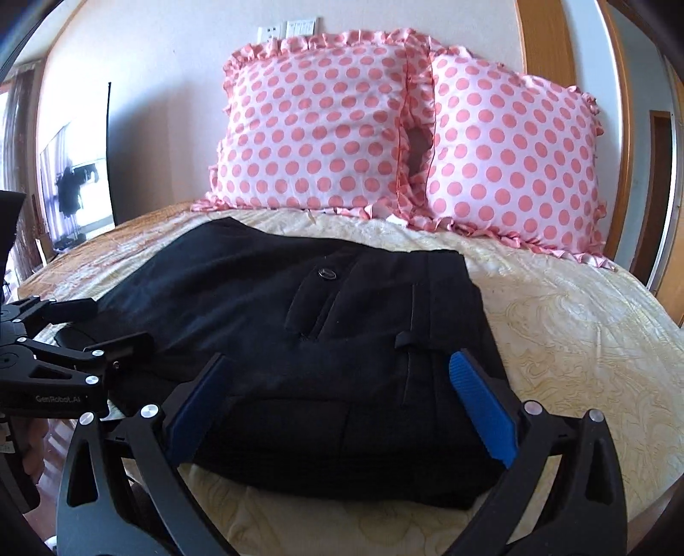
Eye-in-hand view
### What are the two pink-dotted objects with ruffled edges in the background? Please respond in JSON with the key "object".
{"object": "pillows"}

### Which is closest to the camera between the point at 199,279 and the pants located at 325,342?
pants located at 325,342

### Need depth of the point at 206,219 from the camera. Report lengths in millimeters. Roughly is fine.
468

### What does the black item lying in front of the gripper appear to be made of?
It appears to be made of woven fabric.

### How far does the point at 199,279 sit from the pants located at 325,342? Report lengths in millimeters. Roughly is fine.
128

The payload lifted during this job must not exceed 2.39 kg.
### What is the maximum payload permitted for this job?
2.39 kg

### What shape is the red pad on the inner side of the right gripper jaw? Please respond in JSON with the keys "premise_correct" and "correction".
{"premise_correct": false, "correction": "The pad on the right gripper jaw is blue, not red; it is an elongated strip."}

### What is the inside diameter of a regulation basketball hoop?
18 inches (about 45.7 cm)

